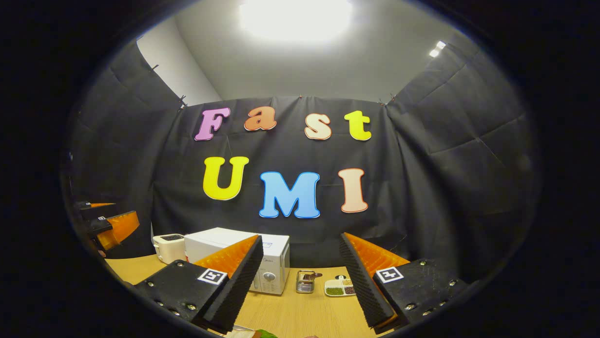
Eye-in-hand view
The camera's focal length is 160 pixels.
camera to the microwave oven at (x=274, y=264) distance pls -> 421 mm.
Can you measure the microwave oven at (x=274, y=264) to the point at (x=327, y=97)? -> 1271 mm.
Distance between the small metal rack at (x=306, y=282) and the point at (x=285, y=54) please -> 2681 mm.
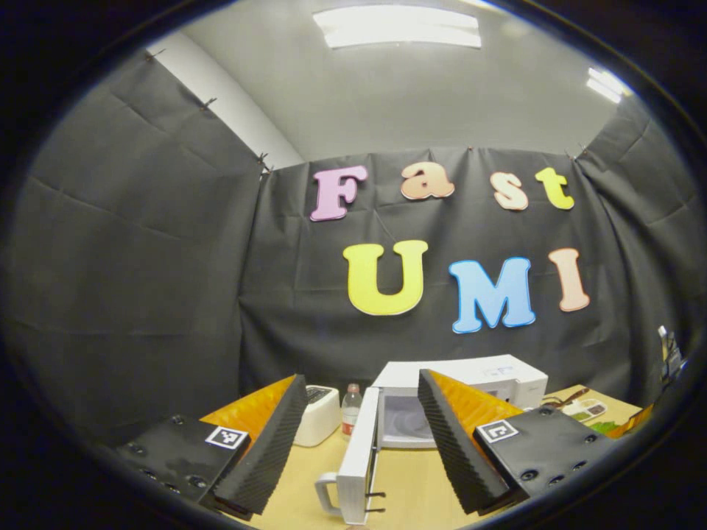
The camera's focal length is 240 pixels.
camera to the point at (x=241, y=261) distance pls -> 1028 mm.
Can you measure the white microwave oven at (x=475, y=379) to the white toaster at (x=317, y=416)? -> 437 mm.
Distance between the point at (x=363, y=407) and the point at (x=470, y=298) please -> 640 mm.
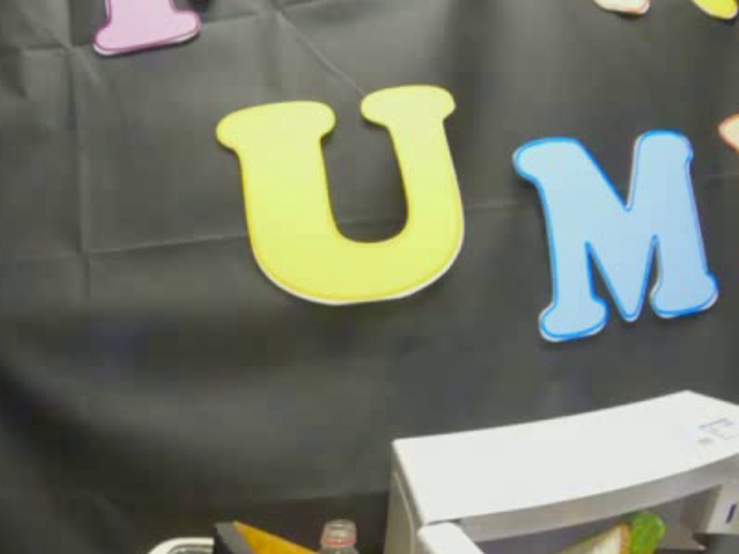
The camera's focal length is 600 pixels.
camera to the small bottle at (x=340, y=543) distance pls -> 531 mm.
Can you measure the point at (x=190, y=72) to the small bottle at (x=340, y=543)? -> 753 mm.
Distance between the point at (x=69, y=381) and the point at (x=249, y=289) please -> 281 mm.
